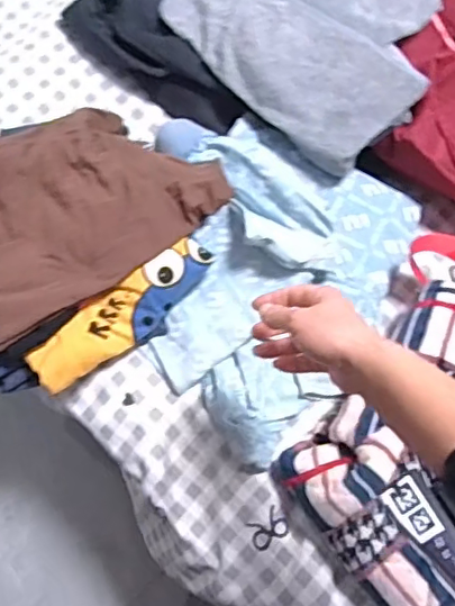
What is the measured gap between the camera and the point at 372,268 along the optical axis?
79.1 cm

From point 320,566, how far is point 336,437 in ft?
0.487

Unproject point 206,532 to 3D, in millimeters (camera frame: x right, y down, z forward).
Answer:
(-24, 255, 717)

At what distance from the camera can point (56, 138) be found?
0.757m

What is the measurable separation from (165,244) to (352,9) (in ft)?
1.120

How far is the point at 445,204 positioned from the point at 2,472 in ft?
2.725

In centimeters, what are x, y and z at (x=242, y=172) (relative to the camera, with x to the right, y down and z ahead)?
(1.6, -14.9, 74.5)

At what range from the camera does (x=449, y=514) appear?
38.0cm

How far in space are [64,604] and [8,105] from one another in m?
0.801

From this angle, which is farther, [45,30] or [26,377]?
[45,30]

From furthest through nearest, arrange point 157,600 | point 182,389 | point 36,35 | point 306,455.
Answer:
point 157,600, point 36,35, point 182,389, point 306,455

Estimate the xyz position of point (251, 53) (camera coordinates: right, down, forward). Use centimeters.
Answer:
(2.7, -29.5, 77.3)

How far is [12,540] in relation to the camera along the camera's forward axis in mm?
1086

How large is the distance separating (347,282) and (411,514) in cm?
41.2

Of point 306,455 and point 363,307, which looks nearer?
point 306,455

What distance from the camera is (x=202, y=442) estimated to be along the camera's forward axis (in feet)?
2.391

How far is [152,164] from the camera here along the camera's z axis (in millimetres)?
742

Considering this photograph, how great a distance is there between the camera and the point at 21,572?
1076 mm

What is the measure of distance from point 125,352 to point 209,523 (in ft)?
0.710

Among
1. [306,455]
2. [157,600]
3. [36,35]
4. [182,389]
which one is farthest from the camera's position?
[157,600]

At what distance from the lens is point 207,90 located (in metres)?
0.831

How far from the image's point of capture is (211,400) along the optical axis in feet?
2.429

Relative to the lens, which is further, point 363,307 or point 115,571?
point 115,571
